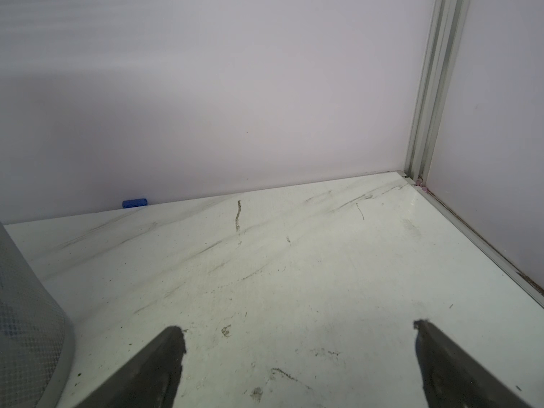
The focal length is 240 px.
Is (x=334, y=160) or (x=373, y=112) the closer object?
(x=373, y=112)

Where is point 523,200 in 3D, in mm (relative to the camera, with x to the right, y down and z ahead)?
(302, -4, 262)

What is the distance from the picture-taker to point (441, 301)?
0.215 metres

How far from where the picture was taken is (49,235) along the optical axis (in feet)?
1.220

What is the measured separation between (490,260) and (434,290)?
0.273 ft

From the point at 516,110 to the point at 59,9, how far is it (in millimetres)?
549

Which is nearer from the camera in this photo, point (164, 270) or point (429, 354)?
point (429, 354)

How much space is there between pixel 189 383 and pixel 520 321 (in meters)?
0.276

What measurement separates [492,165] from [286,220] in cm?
28.5

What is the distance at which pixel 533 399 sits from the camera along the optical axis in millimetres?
152

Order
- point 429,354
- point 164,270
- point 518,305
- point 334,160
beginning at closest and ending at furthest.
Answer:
point 429,354 → point 518,305 → point 164,270 → point 334,160

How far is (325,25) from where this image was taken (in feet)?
1.061

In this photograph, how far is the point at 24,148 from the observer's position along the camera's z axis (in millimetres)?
379

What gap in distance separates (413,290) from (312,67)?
30.5 cm

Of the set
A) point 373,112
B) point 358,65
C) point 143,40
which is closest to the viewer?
point 143,40

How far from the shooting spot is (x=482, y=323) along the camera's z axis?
19.5 cm

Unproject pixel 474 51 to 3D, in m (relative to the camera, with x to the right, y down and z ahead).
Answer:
(0.273, -0.192, 0.297)

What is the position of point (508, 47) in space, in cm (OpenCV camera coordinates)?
(27.8, -17.2, 25.4)

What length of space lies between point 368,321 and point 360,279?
0.044m

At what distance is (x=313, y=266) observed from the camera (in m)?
0.268

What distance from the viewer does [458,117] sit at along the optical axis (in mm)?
338

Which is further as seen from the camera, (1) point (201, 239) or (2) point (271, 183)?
(2) point (271, 183)

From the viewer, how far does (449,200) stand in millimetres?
383
